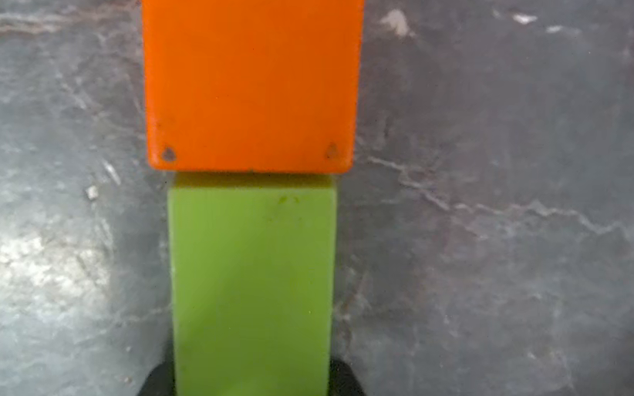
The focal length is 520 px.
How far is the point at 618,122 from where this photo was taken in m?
0.093

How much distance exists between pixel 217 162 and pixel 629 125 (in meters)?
0.071

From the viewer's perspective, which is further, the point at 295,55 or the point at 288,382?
the point at 288,382

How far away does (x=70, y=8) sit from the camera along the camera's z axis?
73 millimetres

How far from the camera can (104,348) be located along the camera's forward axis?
98 millimetres

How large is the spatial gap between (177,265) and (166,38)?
3.2 centimetres

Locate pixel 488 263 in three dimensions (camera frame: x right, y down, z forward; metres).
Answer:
(0.030, 0.010, 0.101)

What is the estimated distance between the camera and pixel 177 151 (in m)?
0.069

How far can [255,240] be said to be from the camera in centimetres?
7.8

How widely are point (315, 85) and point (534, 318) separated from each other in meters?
0.065

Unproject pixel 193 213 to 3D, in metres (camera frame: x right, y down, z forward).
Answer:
(-0.018, 0.002, 0.075)

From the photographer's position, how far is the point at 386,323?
4.06 inches

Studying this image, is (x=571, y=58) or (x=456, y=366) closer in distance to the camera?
(x=571, y=58)

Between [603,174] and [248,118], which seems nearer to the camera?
[248,118]

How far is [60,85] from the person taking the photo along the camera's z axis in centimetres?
7.8

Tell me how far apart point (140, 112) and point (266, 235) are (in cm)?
2.8

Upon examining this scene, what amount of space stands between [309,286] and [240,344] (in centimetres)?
1.4

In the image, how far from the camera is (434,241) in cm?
9.8

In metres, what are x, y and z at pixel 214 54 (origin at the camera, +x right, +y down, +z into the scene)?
(-0.013, -0.018, 0.065)

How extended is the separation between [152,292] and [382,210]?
43 mm

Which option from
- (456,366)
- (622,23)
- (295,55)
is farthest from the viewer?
(456,366)

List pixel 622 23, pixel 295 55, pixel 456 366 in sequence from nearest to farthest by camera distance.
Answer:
1. pixel 295 55
2. pixel 622 23
3. pixel 456 366

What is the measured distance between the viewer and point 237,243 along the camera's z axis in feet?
0.255
